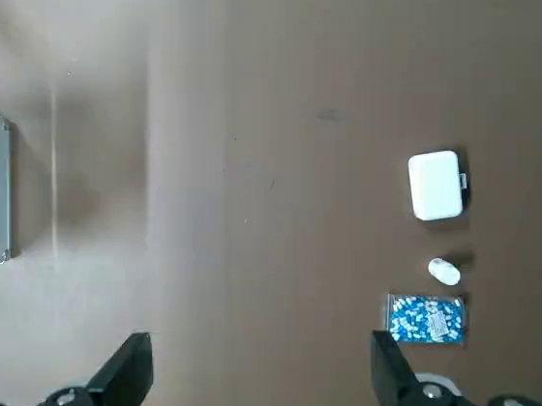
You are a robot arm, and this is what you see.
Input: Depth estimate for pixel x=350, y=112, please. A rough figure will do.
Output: ~24 in
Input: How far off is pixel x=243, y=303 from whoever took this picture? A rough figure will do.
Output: ~26 in
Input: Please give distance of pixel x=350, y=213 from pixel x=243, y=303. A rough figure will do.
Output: ~10 in
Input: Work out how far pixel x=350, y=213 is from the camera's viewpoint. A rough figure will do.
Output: ~25 in
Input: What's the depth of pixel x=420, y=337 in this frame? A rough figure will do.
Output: ~25 in
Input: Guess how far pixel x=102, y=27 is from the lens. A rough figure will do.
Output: ~25 in
